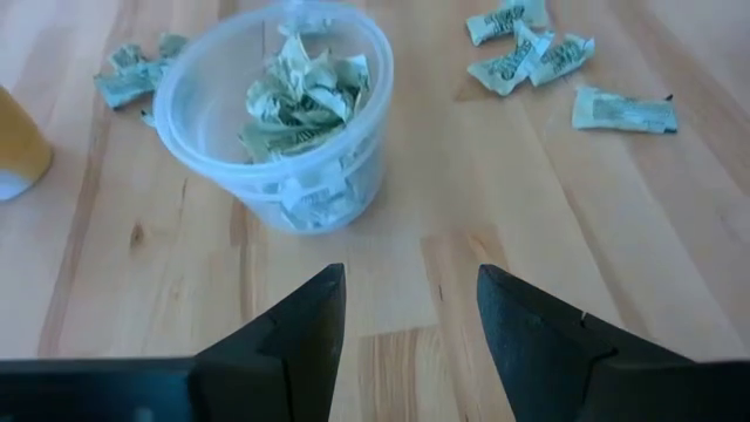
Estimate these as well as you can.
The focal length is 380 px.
Prompt: how much do we translate the arm in the plane at right angles to the fingers to target the orange cup
Response: Translate 9.7 inches left and 0.5 inches up.

Prompt: What advance is still needed to bring the fingertips level with the orange cup?
Response: It's 6.0 inches.

